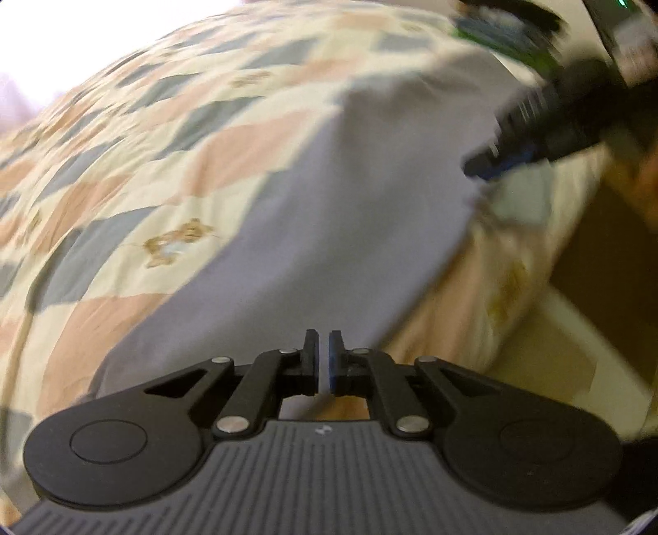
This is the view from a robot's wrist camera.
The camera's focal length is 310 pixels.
How do the point at (97, 456) and the grey garment near (329, 214) compare, which is closer to the camera? Answer in a sentence. The point at (97, 456) is nearer.
distance from camera to the point at (165, 483) in cm? Answer in a sentence. The camera is 4.0 centimeters from the point at (165, 483).
Compared with the pale floor near (576, 362), is the point at (491, 80) closer to the camera? (yes/no) Yes.
Which lies at the greater depth: the point at (130, 254) or the point at (298, 339)? Tell me briefly. Farther: the point at (130, 254)
How distant is the grey garment near (329, 214) from the point at (165, 483) in cm? Tell me briefly. Approximately 22.5 centimeters.
How far is the point at (195, 270) from me, looking through this camera in cm? Answer in a sentence. The camera is 24.7 centimeters from the point at (195, 270).
What distance is the point at (80, 245) from the camera at in cm? Tell me briefly. Close to 28.3 centimeters.
Roughly how far is the pale floor near (576, 362) from the point at (195, 270) in the actual scene in cm? Answer in a sentence. The distance is about 103.0 centimeters.
